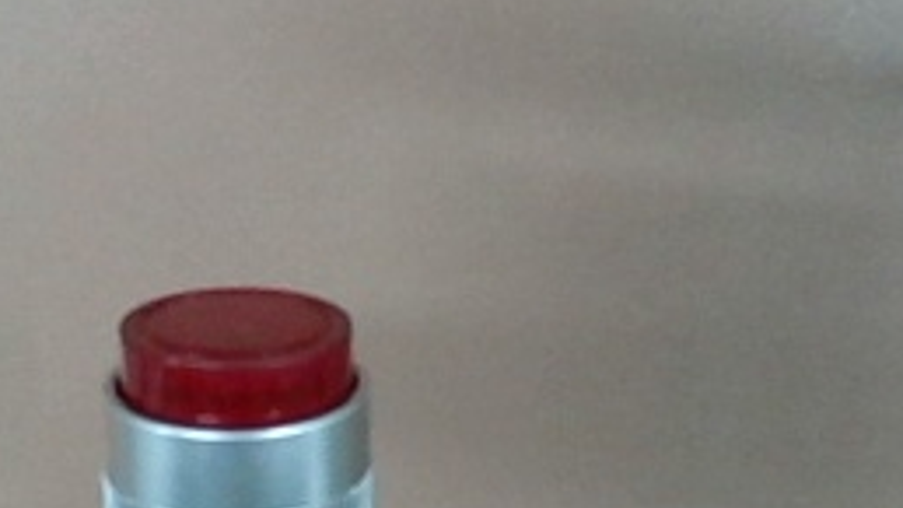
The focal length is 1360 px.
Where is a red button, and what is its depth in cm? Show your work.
Pixel: (229, 359)
Edge pixels: (124, 359), (351, 359)
Apparent span = 351 - 124 = 227 px
Real span: about 2.2 cm
Distance = focal length * real span / apparent span = 1360 * 2.2 / 227 = 13.2 cm
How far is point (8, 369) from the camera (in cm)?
35.6
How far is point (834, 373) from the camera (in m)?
0.36
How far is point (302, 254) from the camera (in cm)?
35.2
